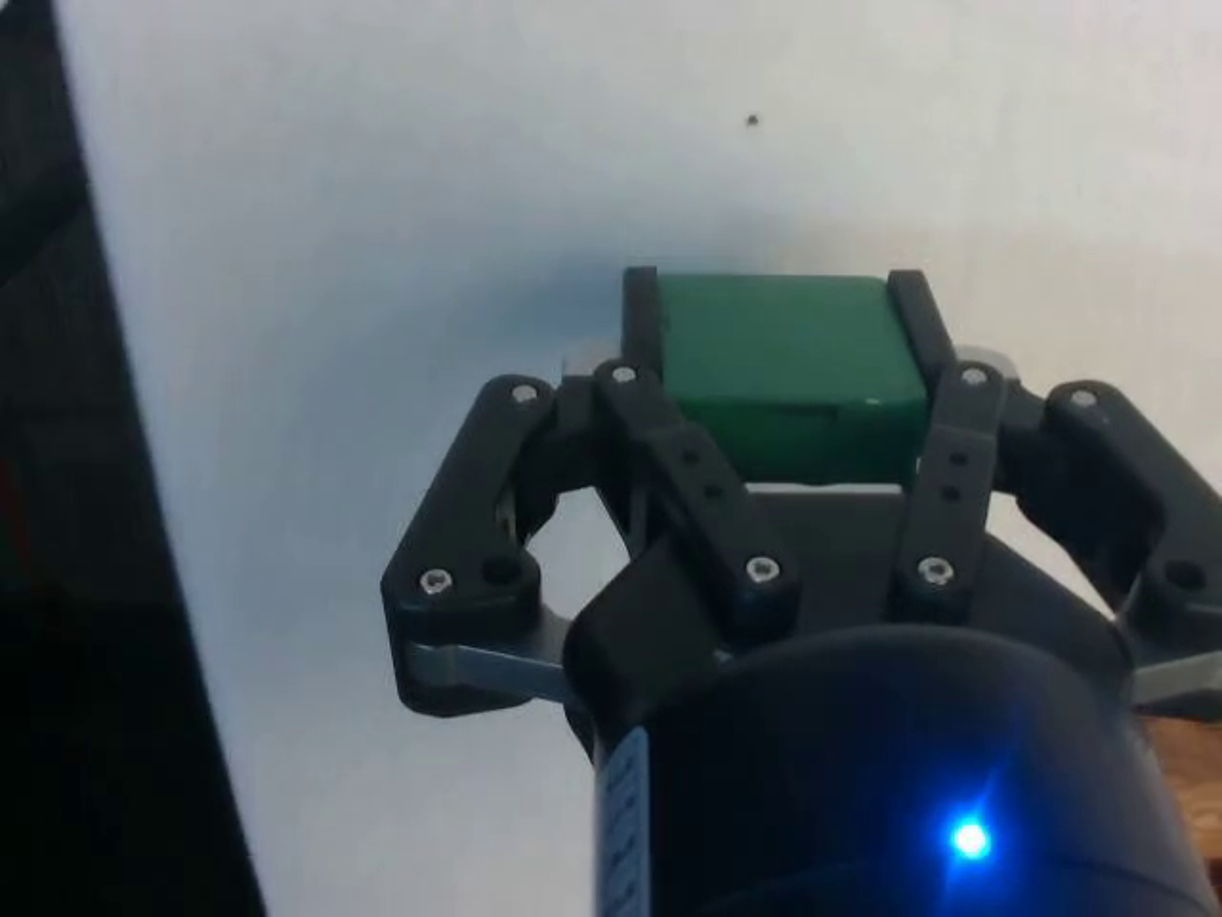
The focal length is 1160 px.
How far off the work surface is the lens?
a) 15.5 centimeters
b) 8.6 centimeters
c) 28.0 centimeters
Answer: c)
